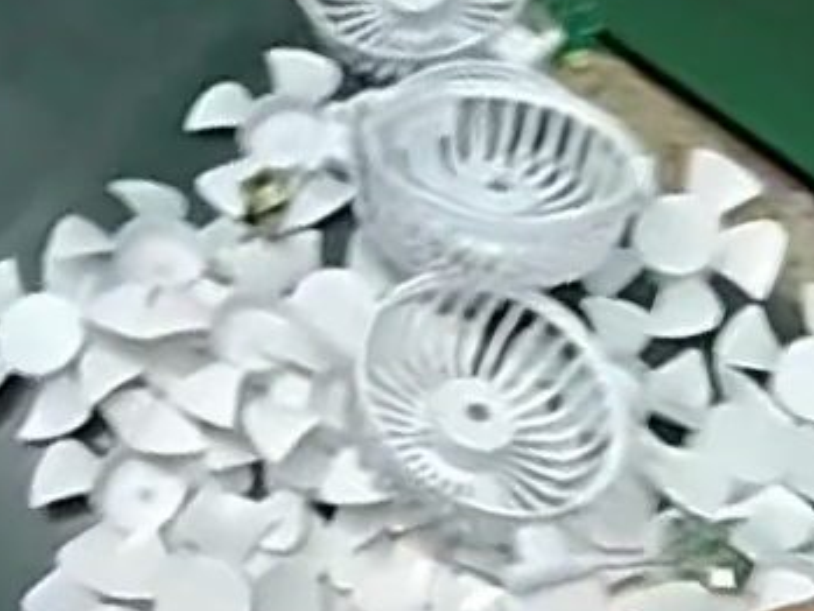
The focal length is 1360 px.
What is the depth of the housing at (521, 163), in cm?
47.9
